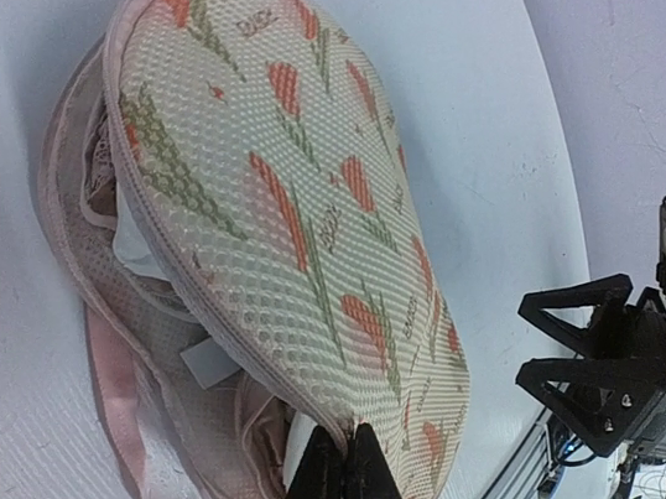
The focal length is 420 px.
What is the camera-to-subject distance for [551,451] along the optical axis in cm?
44.6

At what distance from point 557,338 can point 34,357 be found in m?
0.32

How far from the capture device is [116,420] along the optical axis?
0.568 ft

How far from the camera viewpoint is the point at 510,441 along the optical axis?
413 millimetres

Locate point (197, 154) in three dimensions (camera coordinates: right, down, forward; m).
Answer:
(-0.033, -0.023, 0.098)

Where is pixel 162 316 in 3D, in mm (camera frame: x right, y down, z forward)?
(-74, 30, 174)

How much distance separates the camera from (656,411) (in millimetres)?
169

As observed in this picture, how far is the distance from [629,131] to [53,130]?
2.036ft

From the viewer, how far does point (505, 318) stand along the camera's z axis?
1.289 ft

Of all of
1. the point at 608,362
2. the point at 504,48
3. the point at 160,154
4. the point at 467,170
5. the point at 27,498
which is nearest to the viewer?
the point at 160,154

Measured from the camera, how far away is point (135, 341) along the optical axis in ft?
0.55

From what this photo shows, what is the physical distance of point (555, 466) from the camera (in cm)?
45.7

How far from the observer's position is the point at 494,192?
379 mm

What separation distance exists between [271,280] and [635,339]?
9.52 inches

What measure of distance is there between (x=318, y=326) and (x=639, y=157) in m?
0.58

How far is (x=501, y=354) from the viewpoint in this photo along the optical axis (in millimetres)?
390

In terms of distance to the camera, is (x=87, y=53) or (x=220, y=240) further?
(x=87, y=53)

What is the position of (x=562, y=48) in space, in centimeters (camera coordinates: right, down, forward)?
(31.6, -27.3, 47.7)

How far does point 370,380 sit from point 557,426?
469mm

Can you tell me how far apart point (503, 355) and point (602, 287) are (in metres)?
0.17

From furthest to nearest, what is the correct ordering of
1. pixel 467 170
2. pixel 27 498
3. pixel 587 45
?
pixel 587 45, pixel 467 170, pixel 27 498

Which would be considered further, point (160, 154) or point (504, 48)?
point (504, 48)
